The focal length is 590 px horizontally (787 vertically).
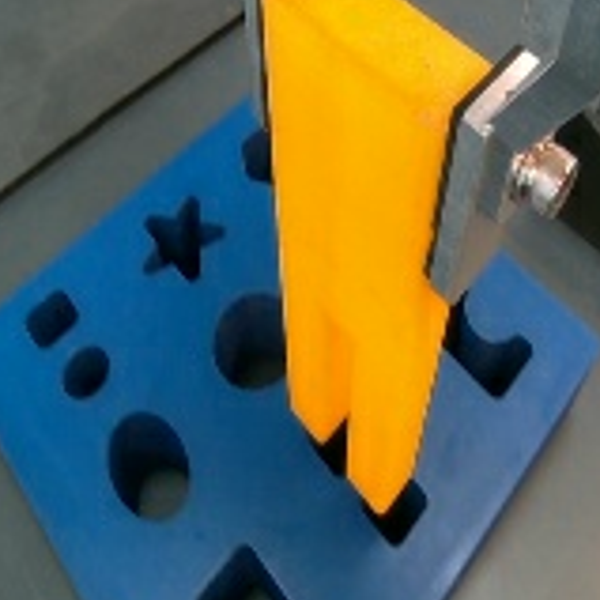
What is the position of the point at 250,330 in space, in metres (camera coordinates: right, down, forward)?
(-0.026, 0.012, 0.318)

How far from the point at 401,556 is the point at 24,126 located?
1.075 feet

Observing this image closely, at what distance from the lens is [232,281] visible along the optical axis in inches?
11.99

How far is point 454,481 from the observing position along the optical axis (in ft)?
0.825

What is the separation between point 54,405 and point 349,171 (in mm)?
197

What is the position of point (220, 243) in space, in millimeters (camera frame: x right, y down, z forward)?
(-42, -23, 316)

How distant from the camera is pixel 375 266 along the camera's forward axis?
5.86 inches

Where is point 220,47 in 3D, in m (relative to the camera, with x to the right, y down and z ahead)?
(-0.062, -0.149, 0.466)

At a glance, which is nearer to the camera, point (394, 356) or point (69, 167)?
point (394, 356)

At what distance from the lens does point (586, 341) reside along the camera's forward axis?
0.276 meters

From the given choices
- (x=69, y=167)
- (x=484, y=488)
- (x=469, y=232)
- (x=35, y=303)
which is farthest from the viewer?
(x=69, y=167)

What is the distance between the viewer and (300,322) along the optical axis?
0.199m

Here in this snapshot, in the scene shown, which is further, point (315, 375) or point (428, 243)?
point (315, 375)

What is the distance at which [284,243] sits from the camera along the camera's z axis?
180 millimetres

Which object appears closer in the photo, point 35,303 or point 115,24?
point 35,303

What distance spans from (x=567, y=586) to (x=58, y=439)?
0.243m

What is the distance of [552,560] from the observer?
0.924 ft

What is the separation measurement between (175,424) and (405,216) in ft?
0.561

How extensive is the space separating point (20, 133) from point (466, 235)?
1.213 ft

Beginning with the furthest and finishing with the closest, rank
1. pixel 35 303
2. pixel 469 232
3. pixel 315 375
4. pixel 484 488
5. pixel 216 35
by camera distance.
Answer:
pixel 216 35
pixel 35 303
pixel 484 488
pixel 315 375
pixel 469 232

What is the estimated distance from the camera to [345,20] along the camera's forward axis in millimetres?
126

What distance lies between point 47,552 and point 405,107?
0.265 meters

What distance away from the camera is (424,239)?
0.132 meters
